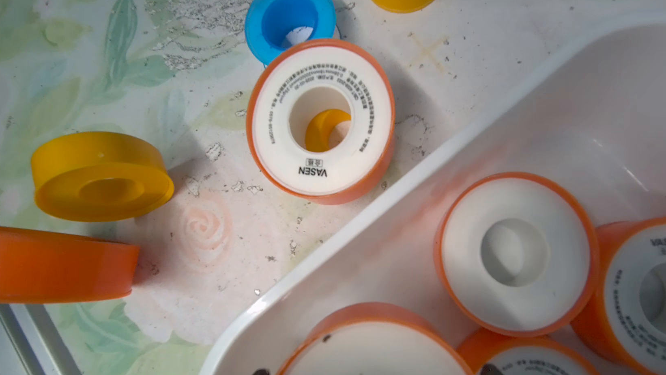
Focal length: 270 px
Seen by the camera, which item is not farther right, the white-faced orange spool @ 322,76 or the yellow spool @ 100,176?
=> the yellow spool
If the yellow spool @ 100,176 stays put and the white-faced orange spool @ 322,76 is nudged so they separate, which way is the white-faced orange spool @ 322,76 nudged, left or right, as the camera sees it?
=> right
